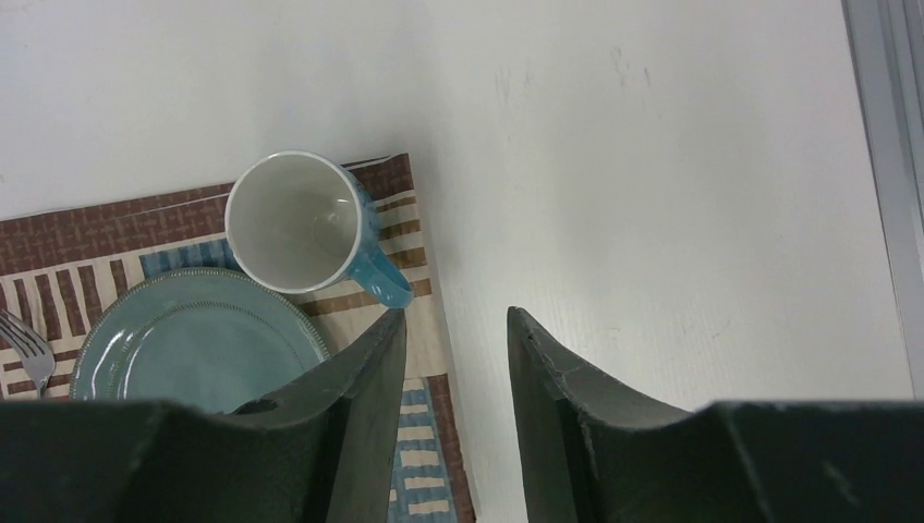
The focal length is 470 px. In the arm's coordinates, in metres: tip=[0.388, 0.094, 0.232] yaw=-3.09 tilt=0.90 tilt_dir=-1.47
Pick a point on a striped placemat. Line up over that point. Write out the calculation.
Striped placemat: at (78, 253)
Spot straight below the gripper: (474, 288)
Error right in the picture ≈ -0.323 m
Error up in the picture ≈ 0.028 m
Picture right, in the arm's axes = (cos(yaw), sin(yaw)) = (cos(-3.09), sin(-3.09)) = (-0.999, -0.052)
Picture up, in the arm's axes = (-sin(yaw), cos(yaw)) = (0.052, -0.999)
Move = error right * picture right + error up * picture up = -0.323 * (-0.999, -0.052) + 0.028 * (0.052, -0.999) = (0.324, -0.011) m
New position = tip + move = (0.388, 0.094) + (0.324, -0.011) = (0.712, 0.083) m
Length of the move = sqrt(0.324^2 + (-0.011)^2) = 0.324 m
Lined up already (within 0.02 m)? 0.324 >= 0.02, so no
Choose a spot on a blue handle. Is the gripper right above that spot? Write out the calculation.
Blue handle: at (374, 271)
Spot straight below the gripper: (474, 288)
Error right in the picture ≈ -0.057 m
Error up in the picture ≈ 0.014 m
Picture right, in the arm's axes = (cos(yaw), sin(yaw)) = (cos(-3.09), sin(-3.09)) = (-0.999, -0.052)
Picture up, in the arm's axes = (-sin(yaw), cos(yaw)) = (0.052, -0.999)
Move = error right * picture right + error up * picture up = -0.057 * (-0.999, -0.052) + 0.014 * (0.052, -0.999) = (0.058, -0.011) m
New position = tip + move = (0.388, 0.094) + (0.058, -0.011) = (0.446, 0.083) m
Length of the move = sqrt(0.058^2 + (-0.011)^2) = 0.059 m
Lined up (within 0.02 m)? 0.059 >= 0.02, so no
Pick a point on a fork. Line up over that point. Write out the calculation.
Fork: at (33, 349)
Spot straight below the gripper: (474, 288)
Error right in the picture ≈ -0.364 m
Error up in the picture ≈ -0.051 m
Picture right, in the arm's axes = (cos(yaw), sin(yaw)) = (cos(-3.09), sin(-3.09)) = (-0.999, -0.052)
Picture up, in the arm's axes = (-sin(yaw), cos(yaw)) = (0.052, -0.999)
Move = error right * picture right + error up * picture up = -0.364 * (-0.999, -0.052) + (-0.051) * (0.052, -0.999) = (0.361, 0.070) m
New position = tip + move = (0.388, 0.094) + (0.361, 0.070) = (0.749, 0.164) m
Length of the move = sqrt(0.361^2 + 0.070^2) = 0.368 m
Lined up already (within 0.02 m)? 0.368 >= 0.02, so no
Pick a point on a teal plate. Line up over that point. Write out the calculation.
Teal plate: at (201, 342)
Spot straight below the gripper: (474, 288)
Error right in the picture ≈ -0.217 m
Error up in the picture ≈ -0.044 m
Picture right, in the arm's axes = (cos(yaw), sin(yaw)) = (cos(-3.09), sin(-3.09)) = (-0.999, -0.052)
Picture up, in the arm's axes = (-sin(yaw), cos(yaw)) = (0.052, -0.999)
Move = error right * picture right + error up * picture up = -0.217 * (-0.999, -0.052) + (-0.044) * (0.052, -0.999) = (0.214, 0.055) m
New position = tip + move = (0.388, 0.094) + (0.214, 0.055) = (0.602, 0.149) m
Length of the move = sqrt(0.214^2 + 0.055^2) = 0.221 m
Lined up already (within 0.02 m)? 0.221 >= 0.02, so no
